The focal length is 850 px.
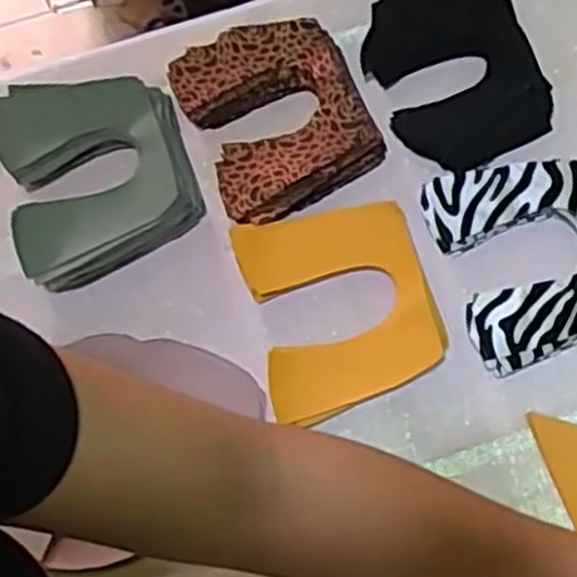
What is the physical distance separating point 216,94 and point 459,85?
0.195m

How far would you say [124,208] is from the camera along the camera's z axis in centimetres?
65.8

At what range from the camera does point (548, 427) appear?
0.573m

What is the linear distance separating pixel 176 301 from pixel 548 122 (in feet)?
1.065

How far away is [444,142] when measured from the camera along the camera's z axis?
67.5 cm

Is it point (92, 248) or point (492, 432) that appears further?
point (92, 248)

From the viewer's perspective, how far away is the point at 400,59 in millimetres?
714

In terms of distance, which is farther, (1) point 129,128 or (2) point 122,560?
(1) point 129,128

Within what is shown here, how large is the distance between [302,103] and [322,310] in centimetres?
18.6

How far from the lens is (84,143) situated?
2.304 feet

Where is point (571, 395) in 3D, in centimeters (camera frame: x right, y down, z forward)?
(20.0, 7.6, 58.2)

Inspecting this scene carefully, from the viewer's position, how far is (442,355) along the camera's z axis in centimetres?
58.8

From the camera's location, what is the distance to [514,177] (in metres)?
0.632

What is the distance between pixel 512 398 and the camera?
58.8 centimetres

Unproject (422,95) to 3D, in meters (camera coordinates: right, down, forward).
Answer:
(0.110, -0.157, 0.699)

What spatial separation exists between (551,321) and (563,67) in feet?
0.778

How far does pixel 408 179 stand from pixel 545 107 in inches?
4.85

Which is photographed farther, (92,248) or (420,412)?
(92,248)

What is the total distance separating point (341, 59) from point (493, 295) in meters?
0.240

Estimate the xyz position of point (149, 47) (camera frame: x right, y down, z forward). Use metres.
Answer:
(-0.113, -0.201, 0.748)

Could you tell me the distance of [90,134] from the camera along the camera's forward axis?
700 mm
